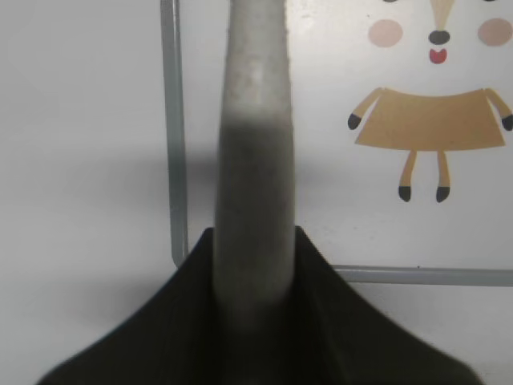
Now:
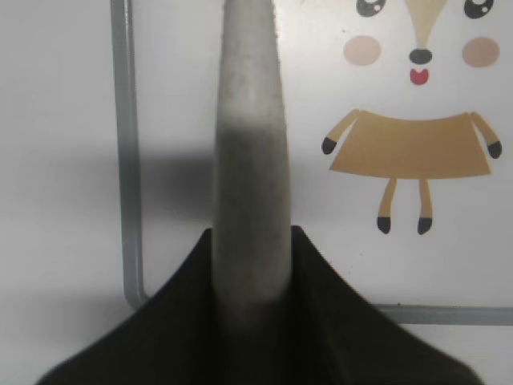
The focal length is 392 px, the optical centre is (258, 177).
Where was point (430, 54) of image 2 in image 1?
[448, 34]
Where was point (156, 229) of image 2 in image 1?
[198, 199]
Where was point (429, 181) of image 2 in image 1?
[446, 153]
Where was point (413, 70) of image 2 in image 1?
[432, 50]
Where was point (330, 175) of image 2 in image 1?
[355, 148]
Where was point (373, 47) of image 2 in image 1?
[396, 30]
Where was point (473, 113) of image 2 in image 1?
[488, 89]
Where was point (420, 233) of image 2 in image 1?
[438, 201]
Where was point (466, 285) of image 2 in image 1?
[482, 249]
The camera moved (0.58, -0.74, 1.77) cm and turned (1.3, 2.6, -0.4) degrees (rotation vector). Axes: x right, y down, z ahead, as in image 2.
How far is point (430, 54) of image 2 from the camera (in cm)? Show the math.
In image 1: (448, 34)
Lens distortion: small
Corrected for the turn = (448, 34) rotated by (-1.3, -2.6, 0.4) degrees = (426, 48)
Disparity in y = 48 - 54 = -6 px, too small to triangulate
Depth by eye ≈ 14.6 cm
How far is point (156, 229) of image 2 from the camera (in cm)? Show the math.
In image 1: (198, 199)
Lens distortion: small
Corrected for the turn = (198, 199) rotated by (-1.3, -2.6, 0.4) degrees = (179, 208)
Disparity in x = 179 - 156 = 23 px
Pixels from centre = 179 - 258 = -79 px
Depth = (focal length × move right - pixels from centre × move ahead) / disparity = (392 × 0.58 - (-79) × 1.77) / 23 = (227.36 - (-139.83)) / 23 = 367.19 / 23 = 16.0 cm
